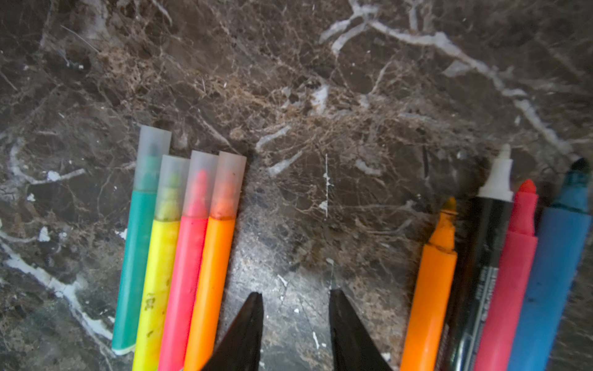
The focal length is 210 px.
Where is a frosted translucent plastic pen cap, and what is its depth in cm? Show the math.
Location: (231, 163)
Edges: (221, 219), (233, 154)
Apparent size = sqrt((233 - 221)**2 + (219 - 154)**2) = 66 px
Physical size ~ 3.5 cm
Depth = focal length * physical size / apparent size = 210 * 3.5 / 66 = 11.1 cm
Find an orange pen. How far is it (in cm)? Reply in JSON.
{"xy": [439, 255], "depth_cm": 10.7}
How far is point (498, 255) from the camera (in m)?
0.10
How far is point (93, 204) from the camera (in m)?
0.14
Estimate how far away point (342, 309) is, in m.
0.08
